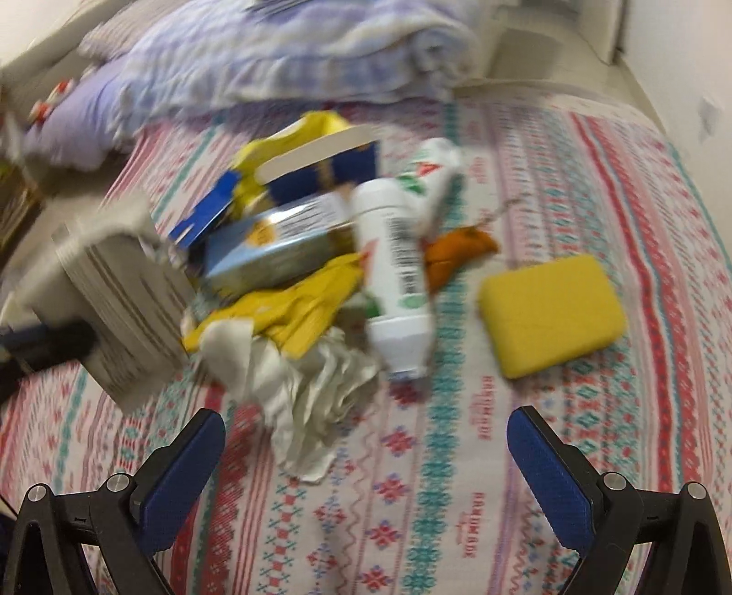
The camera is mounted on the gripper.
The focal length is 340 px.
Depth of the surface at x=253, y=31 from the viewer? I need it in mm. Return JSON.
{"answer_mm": 297}

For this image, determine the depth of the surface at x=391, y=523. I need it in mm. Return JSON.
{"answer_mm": 166}

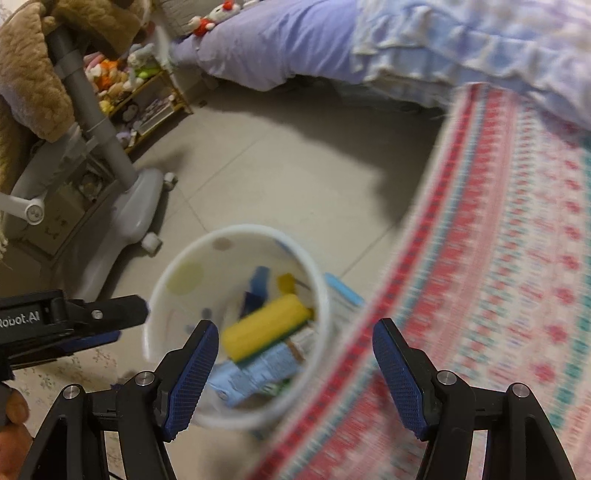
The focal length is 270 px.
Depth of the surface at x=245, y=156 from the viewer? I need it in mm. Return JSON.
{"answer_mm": 872}

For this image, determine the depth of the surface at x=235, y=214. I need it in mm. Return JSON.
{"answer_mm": 738}

